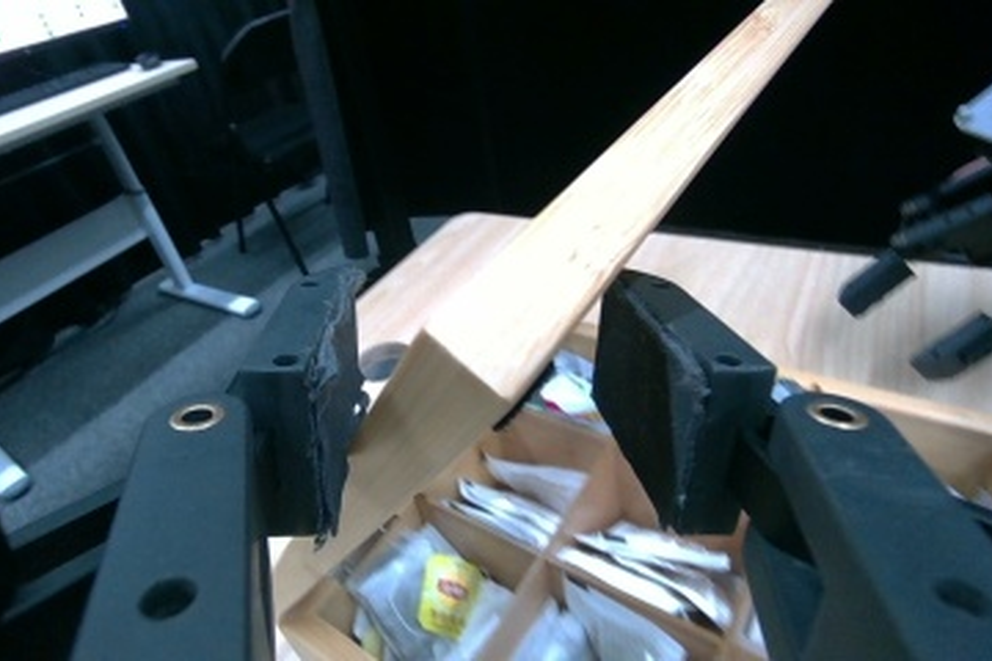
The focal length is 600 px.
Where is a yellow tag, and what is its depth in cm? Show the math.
Position in the image: (453, 579)
Endpoints: (421, 591), (473, 601)
Size in pixels = √((473 − 421)² + (601 − 591)²) = 53 px
Actual size ≈ 2.3 cm
Distance from the camera = focal length × actual size ÷ size in pixels = 600 × 2.3 ÷ 53 = 26.0 cm
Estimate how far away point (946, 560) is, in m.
0.048
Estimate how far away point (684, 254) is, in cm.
52.1
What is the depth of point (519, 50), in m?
1.147
